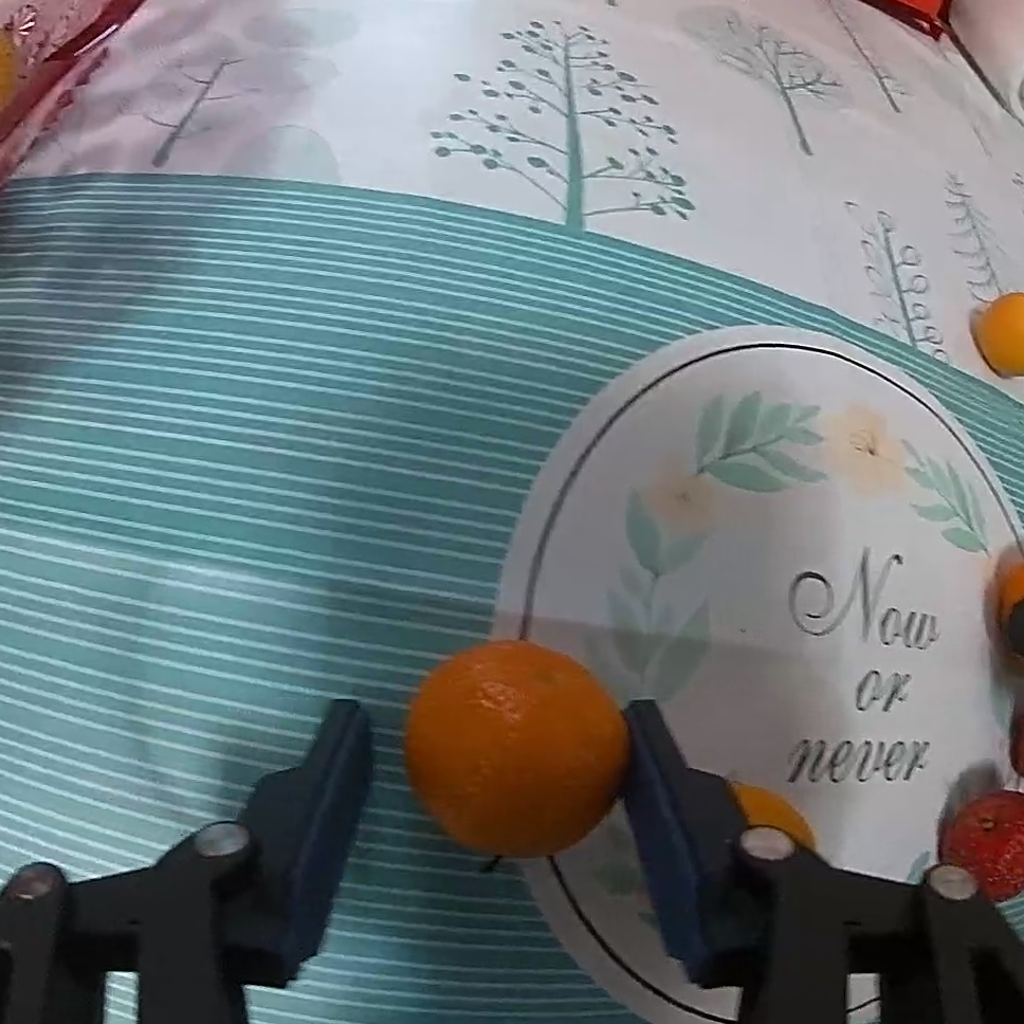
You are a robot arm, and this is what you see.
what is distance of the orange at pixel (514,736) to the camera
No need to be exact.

10 centimetres

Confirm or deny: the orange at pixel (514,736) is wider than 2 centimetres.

yes

